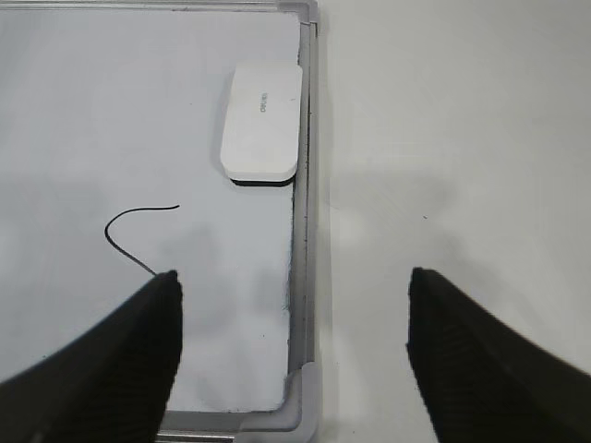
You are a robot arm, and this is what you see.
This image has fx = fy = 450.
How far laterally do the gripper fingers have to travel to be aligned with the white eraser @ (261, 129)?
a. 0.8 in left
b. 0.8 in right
a
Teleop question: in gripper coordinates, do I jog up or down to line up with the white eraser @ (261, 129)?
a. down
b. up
a
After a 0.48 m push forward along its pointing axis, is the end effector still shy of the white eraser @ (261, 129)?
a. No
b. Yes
a
